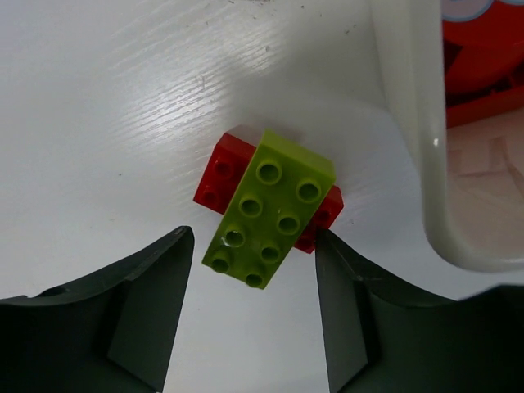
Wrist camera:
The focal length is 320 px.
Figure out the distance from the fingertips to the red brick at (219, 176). 31mm
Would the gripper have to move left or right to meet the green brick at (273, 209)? right
